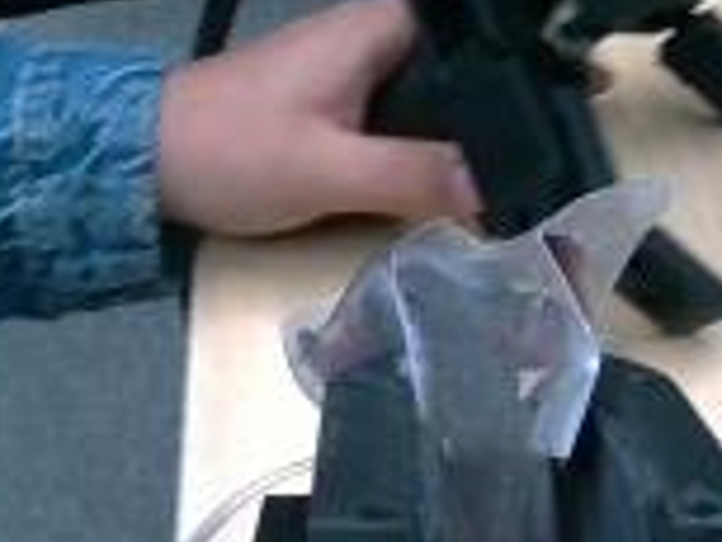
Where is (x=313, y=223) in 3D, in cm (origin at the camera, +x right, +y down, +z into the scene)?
(-1.6, -1.6, 35.8)

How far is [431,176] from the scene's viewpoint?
11.83 inches

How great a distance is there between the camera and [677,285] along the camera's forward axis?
0.278 m

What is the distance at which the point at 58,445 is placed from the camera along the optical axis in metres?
1.145

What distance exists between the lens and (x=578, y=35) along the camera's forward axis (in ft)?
0.902

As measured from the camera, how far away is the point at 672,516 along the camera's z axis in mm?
73

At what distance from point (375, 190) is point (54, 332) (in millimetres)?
1035

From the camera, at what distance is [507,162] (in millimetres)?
271

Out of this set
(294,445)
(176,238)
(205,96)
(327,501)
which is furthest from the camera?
(176,238)

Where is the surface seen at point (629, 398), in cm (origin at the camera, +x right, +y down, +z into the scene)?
(2.5, 1.2, 9.3)

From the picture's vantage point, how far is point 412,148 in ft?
0.993

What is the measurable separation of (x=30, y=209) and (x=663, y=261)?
18.7 centimetres

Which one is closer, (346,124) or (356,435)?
(356,435)

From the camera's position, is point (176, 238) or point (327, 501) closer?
point (327, 501)

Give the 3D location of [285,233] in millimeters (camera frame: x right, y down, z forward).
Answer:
(-25, -12, 357)

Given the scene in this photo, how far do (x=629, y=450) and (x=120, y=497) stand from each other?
1063 millimetres

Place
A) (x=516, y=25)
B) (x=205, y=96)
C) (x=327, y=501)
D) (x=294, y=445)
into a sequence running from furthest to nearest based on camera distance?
(x=205, y=96), (x=294, y=445), (x=516, y=25), (x=327, y=501)

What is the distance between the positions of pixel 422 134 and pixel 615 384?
22.4cm

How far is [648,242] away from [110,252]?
0.541ft

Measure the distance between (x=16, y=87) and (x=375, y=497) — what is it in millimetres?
274

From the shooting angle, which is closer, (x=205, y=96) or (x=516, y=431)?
(x=516, y=431)

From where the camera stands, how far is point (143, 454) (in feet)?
3.666

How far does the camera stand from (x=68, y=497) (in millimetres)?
1097
